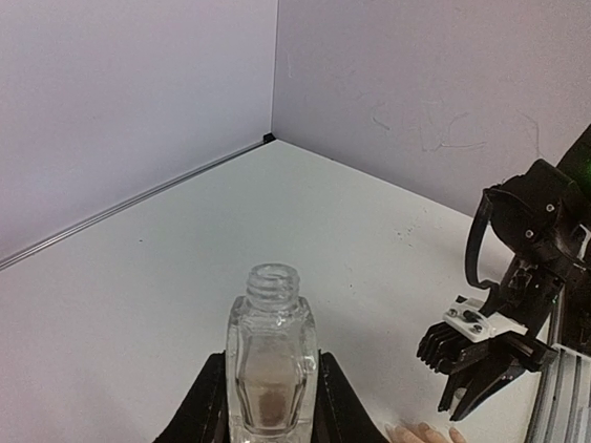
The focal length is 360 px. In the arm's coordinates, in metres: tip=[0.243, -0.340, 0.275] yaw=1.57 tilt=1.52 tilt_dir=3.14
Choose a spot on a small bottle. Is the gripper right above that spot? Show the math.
Small bottle: pixel (273, 349)
Where the gripper would land: (275, 365)
Offset right in the picture ≈ -0.001 m
Offset up in the picture ≈ -0.006 m (as if seen from straight overhead; perspective puts the point's pixel above the landing spot)
Picture right, in the arm's axes = (cos(yaw), sin(yaw)) = (cos(1.57), sin(1.57)) = (0.001, 1.000)
Picture up, in the arm's axes = (-sin(yaw), cos(yaw)) = (-1.000, 0.001)
Move = offset right × picture right + offset up × picture up = -0.001 × (0.001, 1.000) + (-0.006) × (-1.000, 0.001) = (0.006, -0.001) m
New position = tip + move = (0.243, -0.340) + (0.006, -0.001) = (0.249, -0.341) m
Distance to move = √(0.006² + (-0.001)²) = 0.006 m
Lined up (within 0.02 m)? 0.006 < 0.02, so yes
